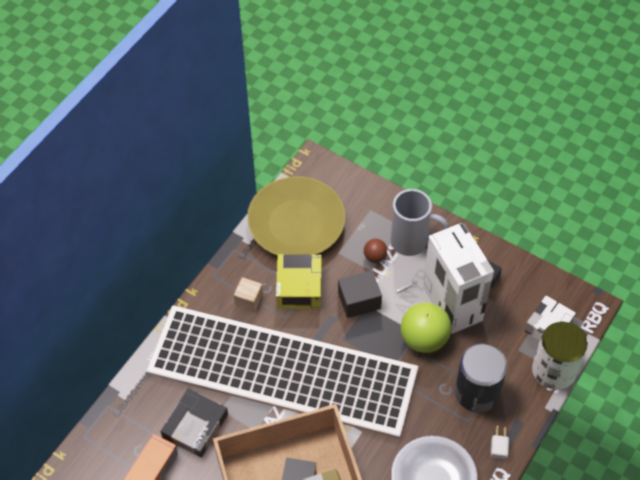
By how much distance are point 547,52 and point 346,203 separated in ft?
4.527

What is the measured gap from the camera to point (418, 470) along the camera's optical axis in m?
1.892

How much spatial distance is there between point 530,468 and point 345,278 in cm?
89.1

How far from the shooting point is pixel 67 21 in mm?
3413

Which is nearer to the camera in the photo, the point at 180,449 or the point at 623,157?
the point at 180,449

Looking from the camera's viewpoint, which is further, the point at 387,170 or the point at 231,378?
the point at 387,170

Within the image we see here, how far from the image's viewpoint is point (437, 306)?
6.499 feet

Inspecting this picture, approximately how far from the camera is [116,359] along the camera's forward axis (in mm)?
2329

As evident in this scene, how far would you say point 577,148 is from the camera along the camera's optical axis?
315.4 centimetres

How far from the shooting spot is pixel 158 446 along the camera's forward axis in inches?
74.12

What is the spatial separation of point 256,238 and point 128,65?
0.417m

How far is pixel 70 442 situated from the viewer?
192.7cm

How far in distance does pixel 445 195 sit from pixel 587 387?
62.4cm

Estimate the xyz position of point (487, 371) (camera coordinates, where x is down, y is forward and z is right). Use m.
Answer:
(0.207, 1.868, 0.263)

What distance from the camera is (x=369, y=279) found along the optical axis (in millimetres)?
2032

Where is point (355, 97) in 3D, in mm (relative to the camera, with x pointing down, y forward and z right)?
(-390, 3253, 97)

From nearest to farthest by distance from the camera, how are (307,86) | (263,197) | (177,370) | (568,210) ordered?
1. (177,370)
2. (263,197)
3. (568,210)
4. (307,86)

